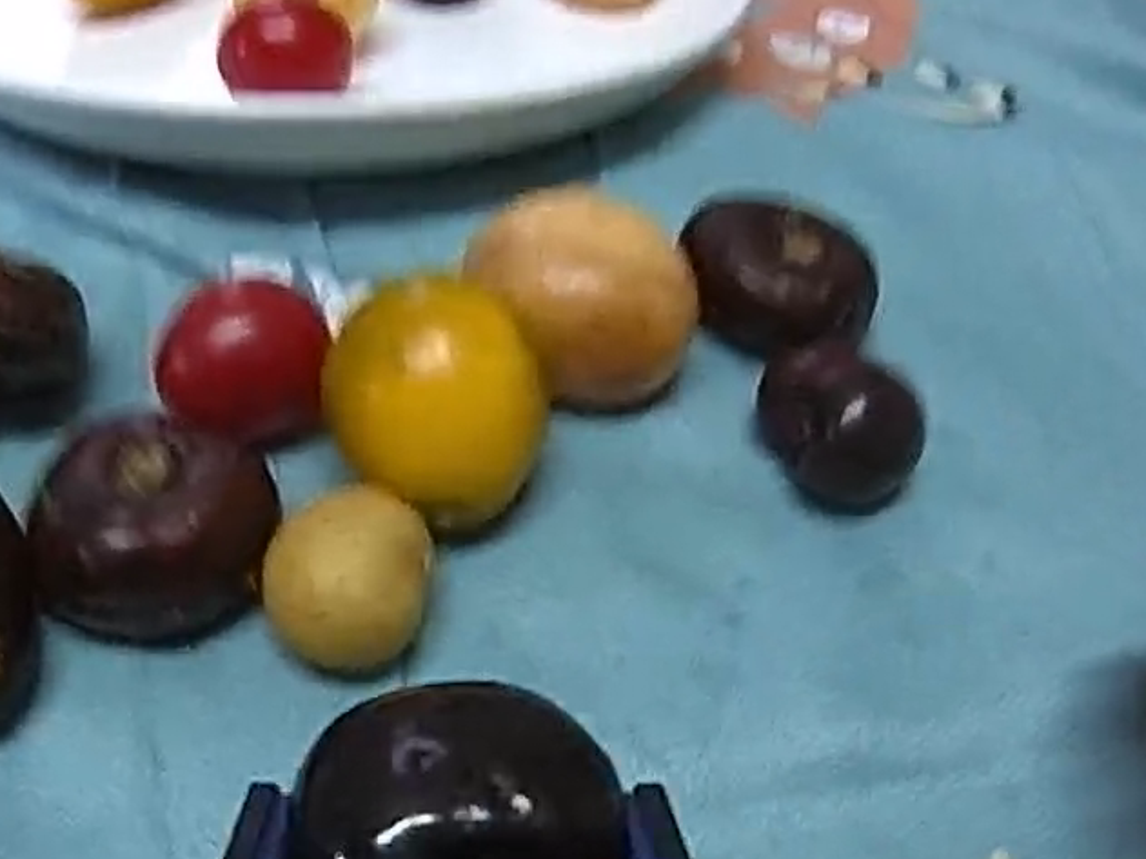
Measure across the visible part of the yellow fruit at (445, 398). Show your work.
Actual span: about 3.8 cm
Edges: (340, 329), (536, 458)
Span in the image = sqrt((536 - 340)^2 + (458 - 329)^2) = 235 px
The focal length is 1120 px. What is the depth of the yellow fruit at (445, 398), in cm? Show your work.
Distance = focal length * actual span / span in the image = 1120 * 3.8 / 235 = 18.1 cm
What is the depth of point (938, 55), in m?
0.324
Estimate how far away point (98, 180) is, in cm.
24.0
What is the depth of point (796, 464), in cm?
19.7
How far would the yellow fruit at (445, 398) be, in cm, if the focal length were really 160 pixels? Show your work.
Distance = focal length * actual span / span in the image = 160 * 3.8 / 235 = 2.6 cm
